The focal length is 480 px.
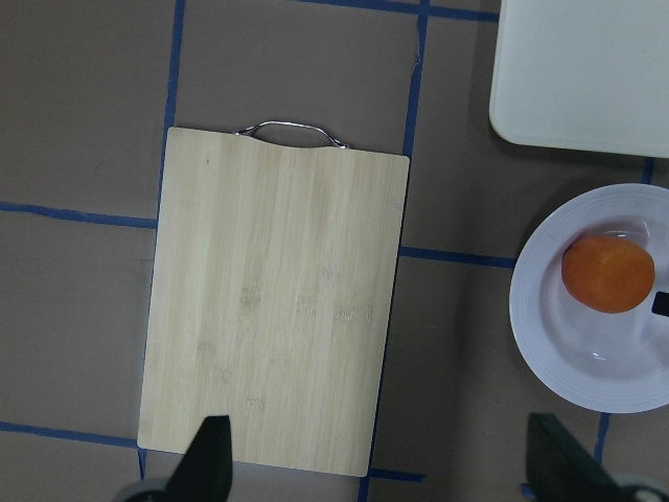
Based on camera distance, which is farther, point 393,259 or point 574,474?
point 393,259

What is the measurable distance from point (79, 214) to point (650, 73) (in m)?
0.585

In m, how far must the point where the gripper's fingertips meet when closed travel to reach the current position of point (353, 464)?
0.384

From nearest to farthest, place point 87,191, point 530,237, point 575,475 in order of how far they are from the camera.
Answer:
point 575,475 → point 530,237 → point 87,191

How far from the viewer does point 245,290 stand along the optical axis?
0.490 m

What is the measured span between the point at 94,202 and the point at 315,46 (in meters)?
0.272

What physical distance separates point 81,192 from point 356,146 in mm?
284

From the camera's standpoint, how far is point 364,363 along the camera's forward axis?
0.496 metres

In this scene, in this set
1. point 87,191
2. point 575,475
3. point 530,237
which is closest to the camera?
point 575,475

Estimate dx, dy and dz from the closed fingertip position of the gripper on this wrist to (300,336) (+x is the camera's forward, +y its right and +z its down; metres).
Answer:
(0.333, -0.051, 0.029)

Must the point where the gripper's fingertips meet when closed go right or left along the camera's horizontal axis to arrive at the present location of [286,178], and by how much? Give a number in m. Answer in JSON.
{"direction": "left", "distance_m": 0.064}

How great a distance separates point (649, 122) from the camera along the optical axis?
0.474 meters

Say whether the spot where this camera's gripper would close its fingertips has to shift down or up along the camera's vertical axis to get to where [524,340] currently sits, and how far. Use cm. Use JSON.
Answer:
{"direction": "down", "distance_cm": 2.9}

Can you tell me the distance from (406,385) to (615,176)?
0.299 metres

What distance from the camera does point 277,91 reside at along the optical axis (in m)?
0.478

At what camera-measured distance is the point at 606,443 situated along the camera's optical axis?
0.510 meters

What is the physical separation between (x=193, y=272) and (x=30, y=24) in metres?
0.294

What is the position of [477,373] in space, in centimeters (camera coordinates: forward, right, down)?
(50.3, 14.4, 12.9)

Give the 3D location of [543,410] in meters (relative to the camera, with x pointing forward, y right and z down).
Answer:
(0.507, 0.214, 0.168)

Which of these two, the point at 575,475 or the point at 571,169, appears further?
the point at 571,169

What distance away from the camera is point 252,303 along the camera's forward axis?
491 millimetres

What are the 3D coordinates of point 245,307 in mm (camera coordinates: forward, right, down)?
(492, -96, 59)

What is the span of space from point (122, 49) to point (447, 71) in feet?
1.055

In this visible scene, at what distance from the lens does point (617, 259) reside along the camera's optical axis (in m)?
0.425

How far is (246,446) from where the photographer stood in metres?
0.505

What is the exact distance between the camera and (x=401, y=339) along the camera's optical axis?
0.500 meters

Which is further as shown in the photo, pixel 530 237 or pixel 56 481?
pixel 56 481
